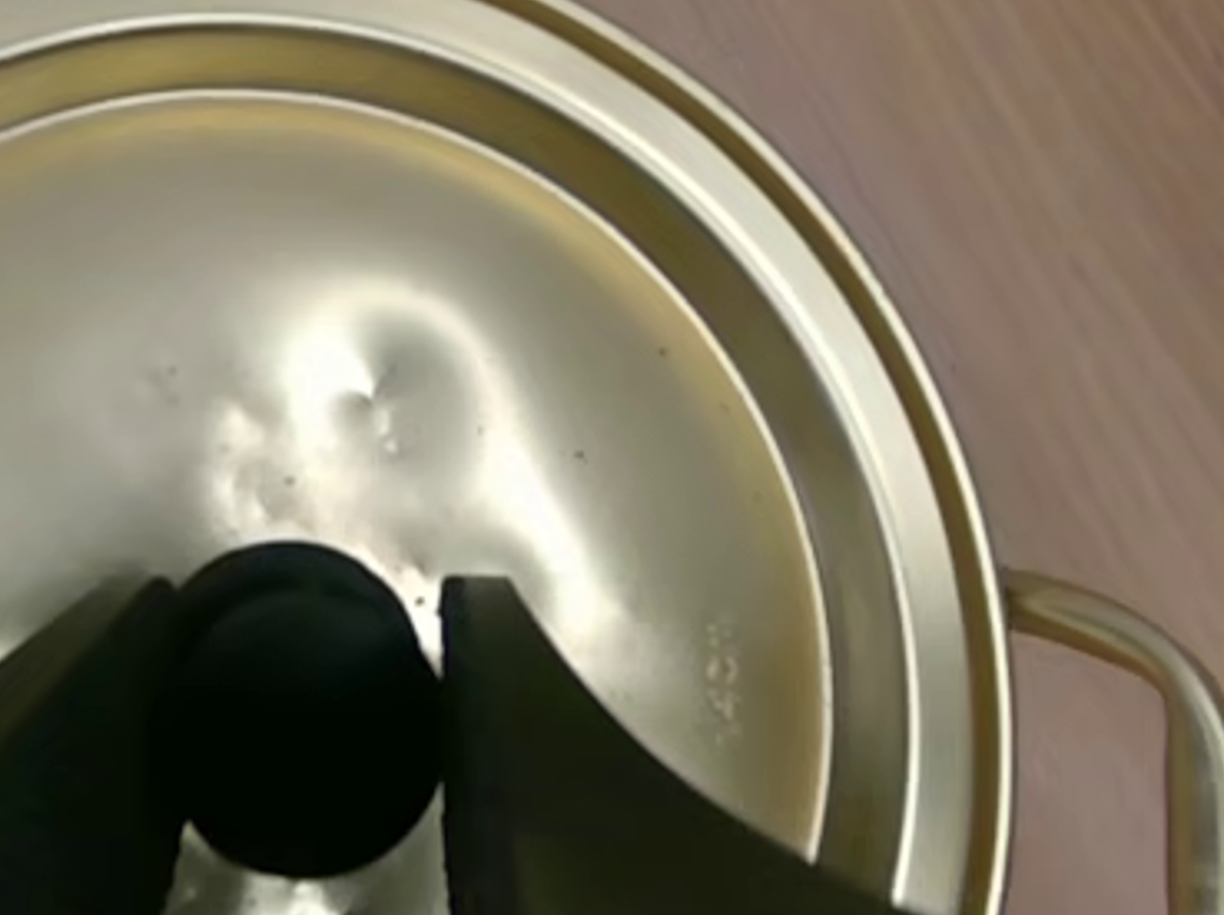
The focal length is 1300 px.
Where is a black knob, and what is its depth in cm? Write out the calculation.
Position in the image: (310, 697)
Edges: (303, 542), (303, 876)
Span in the image = 876 - 542 = 334 px
Real span ≈ 3.0 cm
Distance = focal length × real span / span in the image = 1300 × 3.0 / 334 = 11.7 cm
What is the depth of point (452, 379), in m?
0.148
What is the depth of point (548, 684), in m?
0.099
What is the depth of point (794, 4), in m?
0.250
